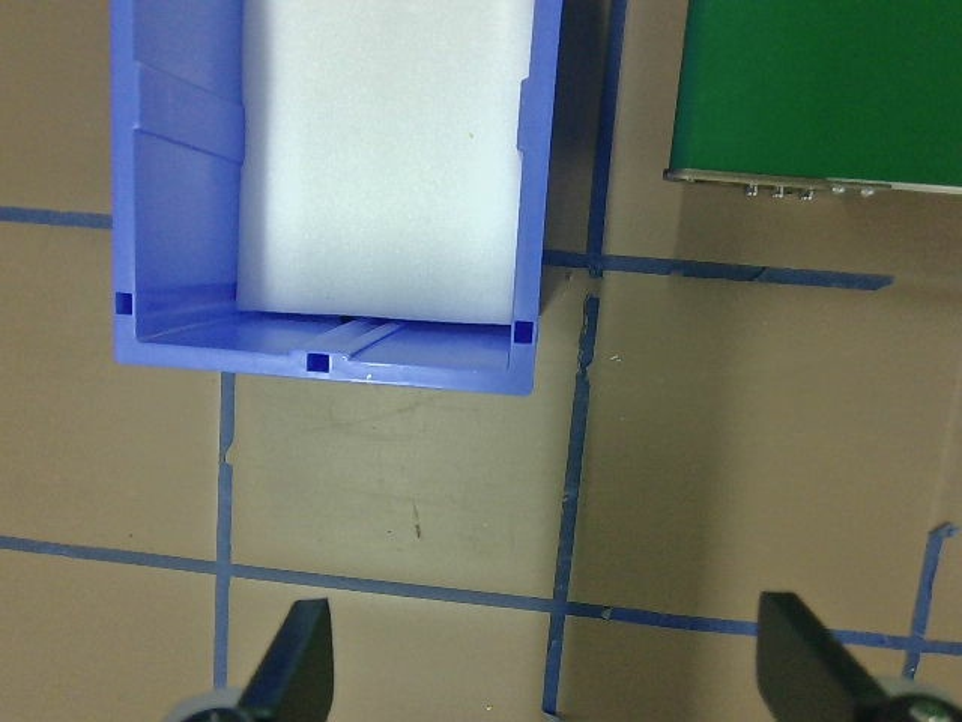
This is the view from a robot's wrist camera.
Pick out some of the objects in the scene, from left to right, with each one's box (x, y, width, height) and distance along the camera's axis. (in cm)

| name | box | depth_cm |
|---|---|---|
| blue plastic bin | [111, 0, 451, 394] | 35.2 |
| white foam sheet | [237, 0, 297, 323] | 41.5 |

